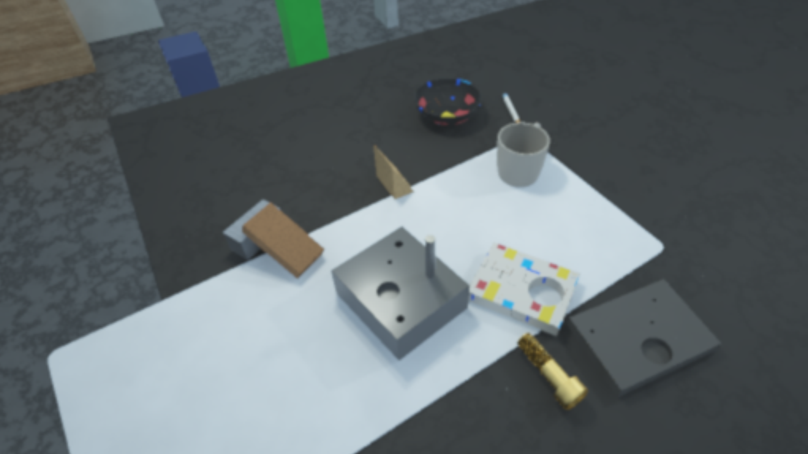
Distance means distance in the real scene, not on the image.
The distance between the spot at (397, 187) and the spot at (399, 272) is 16.9 centimeters.
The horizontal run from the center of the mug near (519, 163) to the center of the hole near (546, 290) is 22.5 centimeters.
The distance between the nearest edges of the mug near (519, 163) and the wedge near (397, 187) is 12.5 centimeters.
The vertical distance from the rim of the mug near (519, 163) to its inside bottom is 6.0 centimeters.
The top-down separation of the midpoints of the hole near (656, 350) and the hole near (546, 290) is 13.6 centimeters.
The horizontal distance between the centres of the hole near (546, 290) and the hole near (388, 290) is 18.4 centimeters.
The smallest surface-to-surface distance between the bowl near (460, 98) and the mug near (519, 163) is 8.4 centimeters.
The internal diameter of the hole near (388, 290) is 2.6 centimeters.
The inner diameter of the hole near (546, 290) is 4.3 centimeters.
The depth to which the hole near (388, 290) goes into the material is 1.1 centimeters.
